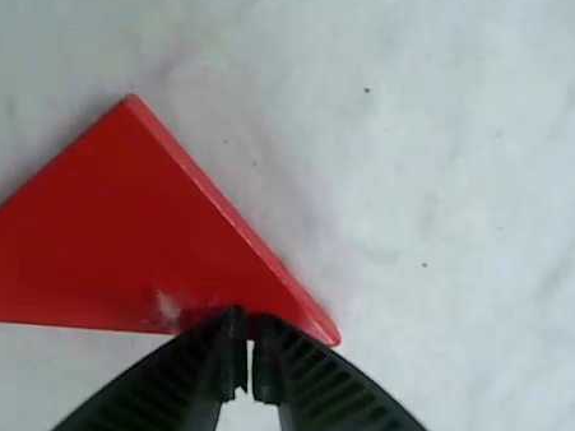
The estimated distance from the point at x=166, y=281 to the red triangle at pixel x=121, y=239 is 1.3 centimeters.
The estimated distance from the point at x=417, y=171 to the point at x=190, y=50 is 5.2 centimeters.
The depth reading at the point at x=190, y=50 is 11.2 centimeters.
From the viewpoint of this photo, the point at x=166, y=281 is 11.6 centimeters away.
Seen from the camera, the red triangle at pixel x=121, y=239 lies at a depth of 11.1 centimeters.
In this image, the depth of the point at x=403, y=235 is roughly 12.7 centimeters.
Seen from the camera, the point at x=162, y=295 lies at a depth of 11.7 centimeters.
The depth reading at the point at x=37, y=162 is 11.5 centimeters.
